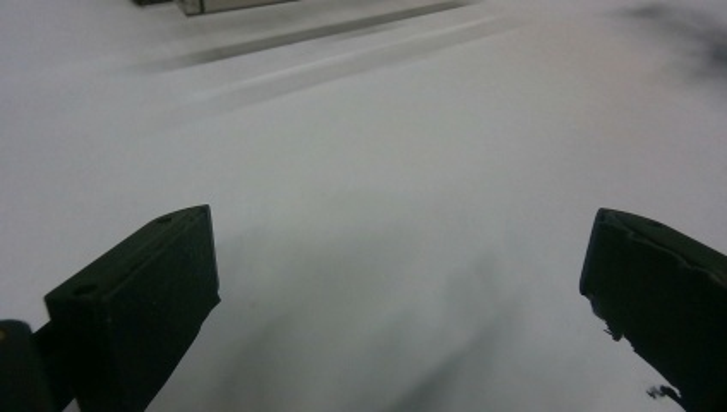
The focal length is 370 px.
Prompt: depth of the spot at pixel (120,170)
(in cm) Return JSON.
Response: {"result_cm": 14.0}

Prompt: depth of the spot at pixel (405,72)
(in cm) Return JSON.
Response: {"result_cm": 21.7}

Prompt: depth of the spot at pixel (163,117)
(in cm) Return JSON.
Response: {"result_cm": 16.0}

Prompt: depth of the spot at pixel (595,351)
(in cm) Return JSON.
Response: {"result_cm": 13.4}

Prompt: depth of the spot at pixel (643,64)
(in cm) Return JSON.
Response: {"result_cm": 28.6}

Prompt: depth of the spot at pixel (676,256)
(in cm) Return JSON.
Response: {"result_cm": 6.2}

